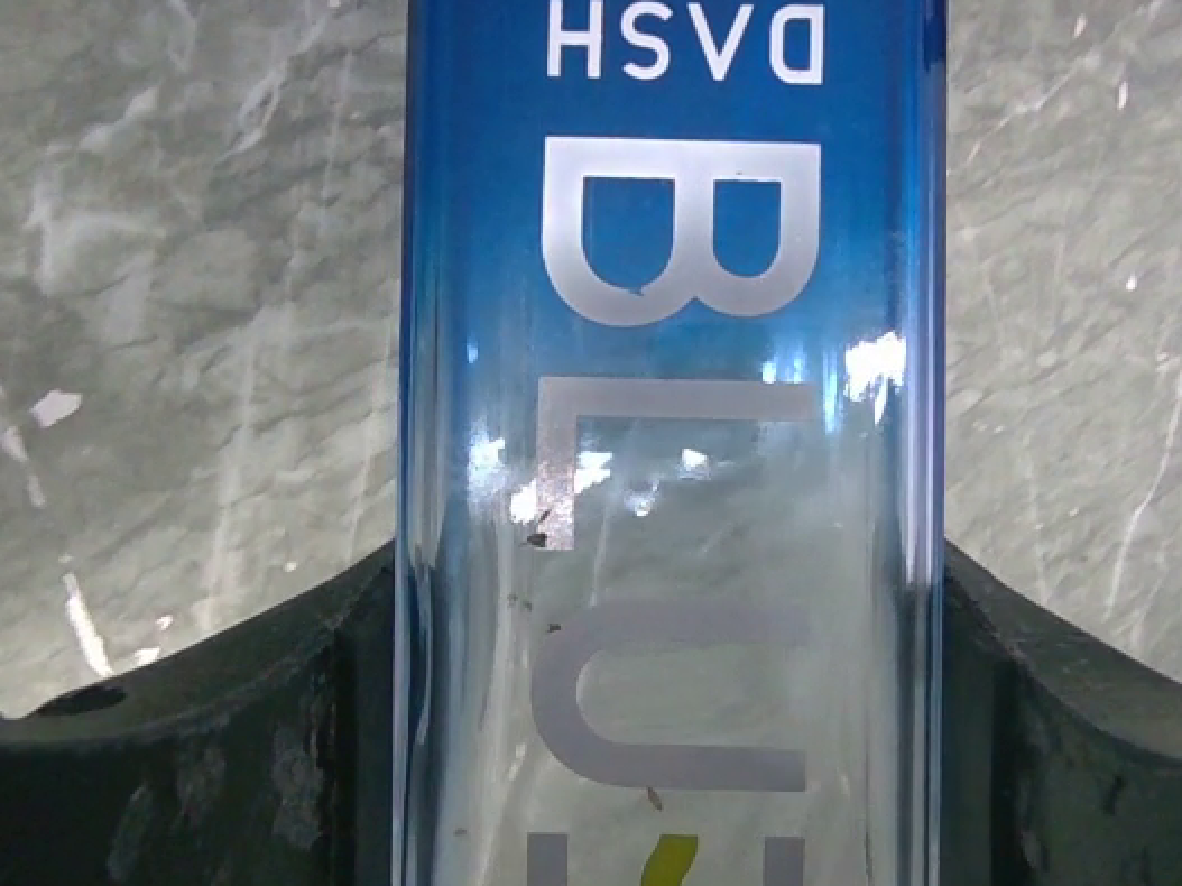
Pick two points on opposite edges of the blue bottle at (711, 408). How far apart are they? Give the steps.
Physical span ≈ 5.6 cm
Edges: (403, 406), (937, 410)
Span in the image = √((937 − 403)² + (410 − 406)²) = 534 px
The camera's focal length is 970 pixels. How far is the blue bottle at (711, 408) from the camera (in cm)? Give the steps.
Depth = focal length × physical span ÷ span in the image = 970 × 5.6 ÷ 534 = 10.2 cm
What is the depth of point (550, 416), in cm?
10.0
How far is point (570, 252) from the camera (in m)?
0.101
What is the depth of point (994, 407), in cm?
33.6
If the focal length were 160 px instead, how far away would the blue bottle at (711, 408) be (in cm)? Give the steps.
Depth = focal length × physical span ÷ span in the image = 160 × 5.6 ÷ 534 = 1.7 cm
